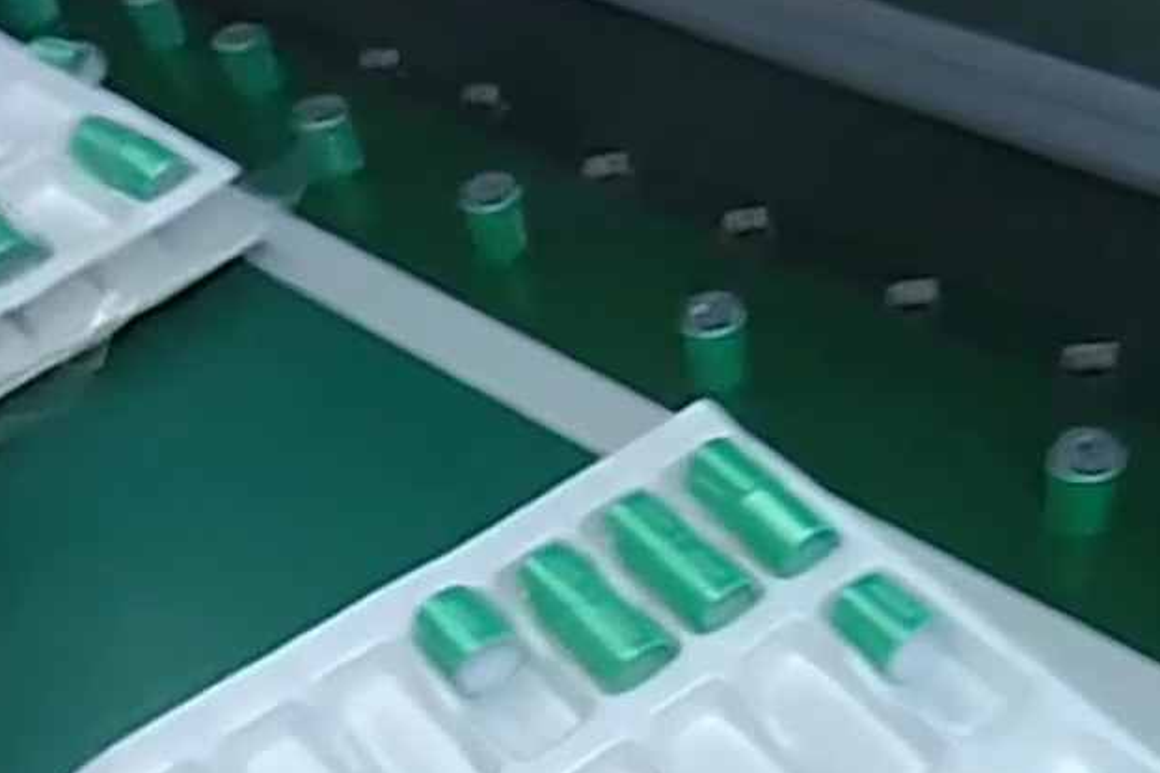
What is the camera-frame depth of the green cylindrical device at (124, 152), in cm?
72.9
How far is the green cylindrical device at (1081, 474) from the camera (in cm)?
61.0
